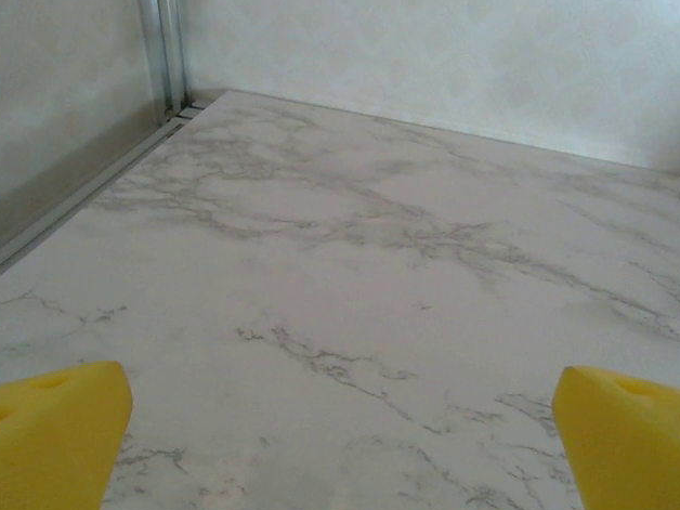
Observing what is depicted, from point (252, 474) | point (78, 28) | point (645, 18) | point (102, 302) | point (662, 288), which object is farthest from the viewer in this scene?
point (645, 18)

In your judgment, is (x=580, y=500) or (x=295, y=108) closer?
(x=580, y=500)

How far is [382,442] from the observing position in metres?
0.190

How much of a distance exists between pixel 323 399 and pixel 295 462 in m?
0.033

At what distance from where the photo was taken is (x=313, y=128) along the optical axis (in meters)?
0.433

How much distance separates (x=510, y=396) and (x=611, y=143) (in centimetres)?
35.8

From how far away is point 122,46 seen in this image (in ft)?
1.334

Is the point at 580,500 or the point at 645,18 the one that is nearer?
the point at 580,500

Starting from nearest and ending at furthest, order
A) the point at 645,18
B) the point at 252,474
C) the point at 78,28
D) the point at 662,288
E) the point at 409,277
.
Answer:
the point at 252,474, the point at 409,277, the point at 662,288, the point at 78,28, the point at 645,18

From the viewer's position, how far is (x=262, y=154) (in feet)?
1.253

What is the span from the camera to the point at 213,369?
0.684 feet

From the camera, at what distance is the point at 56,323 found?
218 millimetres

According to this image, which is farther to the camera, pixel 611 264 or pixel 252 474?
pixel 611 264

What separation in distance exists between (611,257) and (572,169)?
142 mm

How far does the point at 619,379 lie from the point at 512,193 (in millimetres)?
322

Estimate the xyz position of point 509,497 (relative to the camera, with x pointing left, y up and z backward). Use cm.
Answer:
(-7.2, -10.2, -17.8)

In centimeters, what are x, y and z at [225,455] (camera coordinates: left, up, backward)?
(4.8, -8.5, -17.8)

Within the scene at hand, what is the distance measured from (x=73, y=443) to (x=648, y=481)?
9.9 cm

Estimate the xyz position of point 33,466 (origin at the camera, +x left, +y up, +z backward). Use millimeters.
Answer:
(49, -34, -67)

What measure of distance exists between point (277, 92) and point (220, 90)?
2.80 inches

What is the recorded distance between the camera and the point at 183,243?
27.8 cm

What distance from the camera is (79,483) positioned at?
0.079 meters

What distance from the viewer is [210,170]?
35.1 cm
